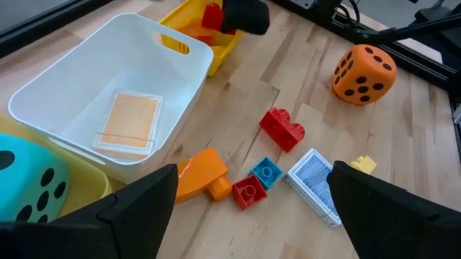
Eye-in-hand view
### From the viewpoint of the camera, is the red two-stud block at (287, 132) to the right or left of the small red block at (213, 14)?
right

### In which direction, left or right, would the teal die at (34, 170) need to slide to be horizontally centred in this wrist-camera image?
right

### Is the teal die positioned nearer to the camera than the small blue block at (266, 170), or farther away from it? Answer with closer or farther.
closer

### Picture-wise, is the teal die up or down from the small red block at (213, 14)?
down

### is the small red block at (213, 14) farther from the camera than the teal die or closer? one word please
farther

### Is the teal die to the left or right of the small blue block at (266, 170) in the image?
left

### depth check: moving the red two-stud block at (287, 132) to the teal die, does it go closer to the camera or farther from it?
closer

